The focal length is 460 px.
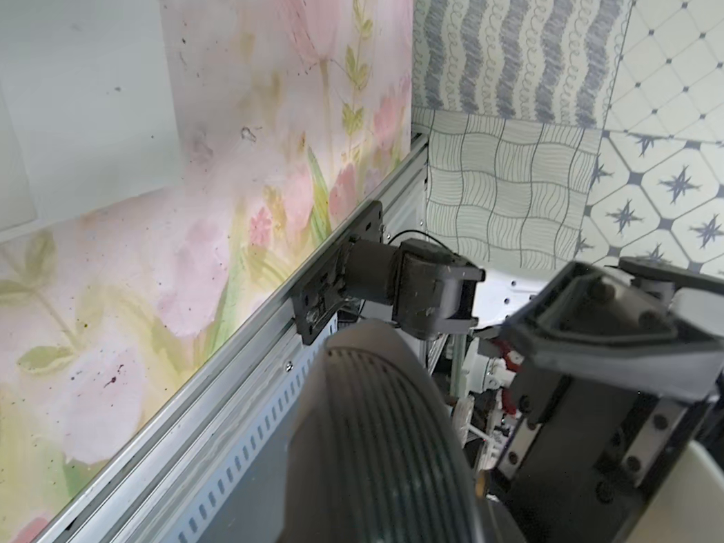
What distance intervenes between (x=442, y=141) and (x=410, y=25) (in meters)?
0.200

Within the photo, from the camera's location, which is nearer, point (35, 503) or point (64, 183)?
point (64, 183)

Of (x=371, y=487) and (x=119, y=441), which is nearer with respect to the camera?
(x=371, y=487)

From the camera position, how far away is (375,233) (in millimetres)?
593

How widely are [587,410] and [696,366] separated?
53mm

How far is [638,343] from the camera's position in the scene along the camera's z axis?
0.150m

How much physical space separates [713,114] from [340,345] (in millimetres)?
695

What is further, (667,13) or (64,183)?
(667,13)

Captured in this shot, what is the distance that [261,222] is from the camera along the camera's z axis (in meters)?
0.385

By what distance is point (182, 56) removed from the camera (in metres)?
0.282

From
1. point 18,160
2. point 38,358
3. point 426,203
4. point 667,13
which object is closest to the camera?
point 18,160

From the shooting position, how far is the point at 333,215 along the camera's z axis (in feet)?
1.636

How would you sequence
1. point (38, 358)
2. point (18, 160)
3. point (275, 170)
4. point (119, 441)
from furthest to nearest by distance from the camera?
point (275, 170) → point (119, 441) → point (38, 358) → point (18, 160)

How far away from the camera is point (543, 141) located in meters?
0.681

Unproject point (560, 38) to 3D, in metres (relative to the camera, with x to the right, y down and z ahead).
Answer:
(0.269, -0.294, 0.606)

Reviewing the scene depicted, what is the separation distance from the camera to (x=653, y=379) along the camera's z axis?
152 millimetres

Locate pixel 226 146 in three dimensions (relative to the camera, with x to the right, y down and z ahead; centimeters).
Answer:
(-9.3, -8.2, 33.3)

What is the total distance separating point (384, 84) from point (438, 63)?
0.188 m

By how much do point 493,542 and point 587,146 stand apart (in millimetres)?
687

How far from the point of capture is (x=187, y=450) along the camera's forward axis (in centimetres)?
35.7

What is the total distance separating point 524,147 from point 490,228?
146mm

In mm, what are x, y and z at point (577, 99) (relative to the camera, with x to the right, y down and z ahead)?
(304, -227, 631)

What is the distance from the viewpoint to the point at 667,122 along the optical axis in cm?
59.4
